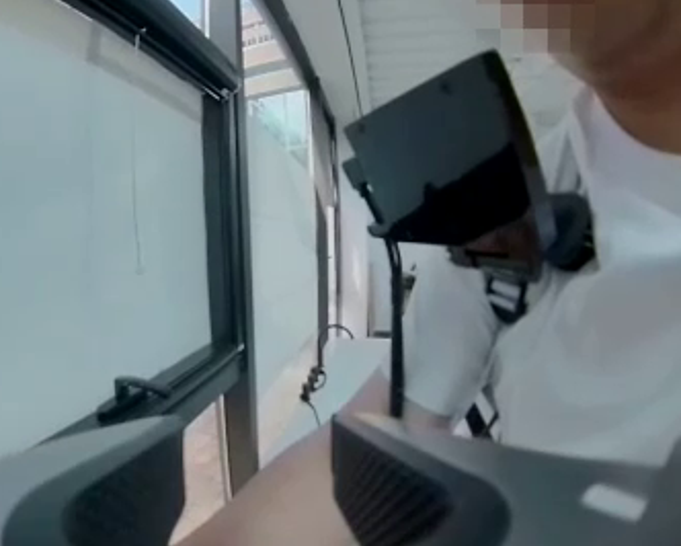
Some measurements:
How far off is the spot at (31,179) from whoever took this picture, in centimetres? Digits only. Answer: 25.2
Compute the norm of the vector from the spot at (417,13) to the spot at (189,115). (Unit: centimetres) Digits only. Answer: 176.6
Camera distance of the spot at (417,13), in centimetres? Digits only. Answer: 160.4
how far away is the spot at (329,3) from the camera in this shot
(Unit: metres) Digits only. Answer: 1.313
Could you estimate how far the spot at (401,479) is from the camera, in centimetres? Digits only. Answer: 8.3
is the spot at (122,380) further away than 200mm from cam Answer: Yes.
